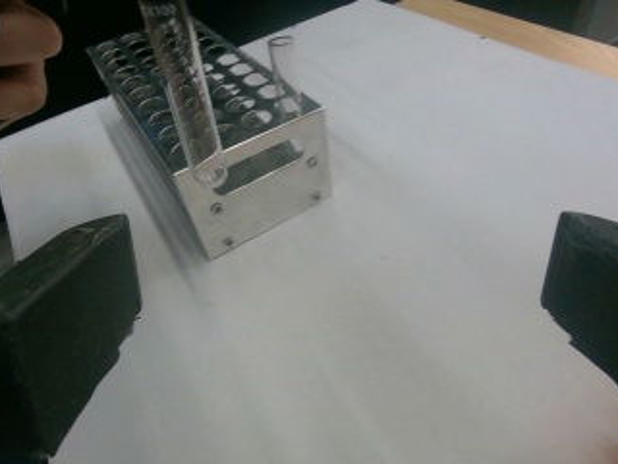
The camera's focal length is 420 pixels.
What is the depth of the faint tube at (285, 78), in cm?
23.9
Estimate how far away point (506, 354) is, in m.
0.21
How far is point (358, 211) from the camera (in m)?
0.30
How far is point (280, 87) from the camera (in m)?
0.26
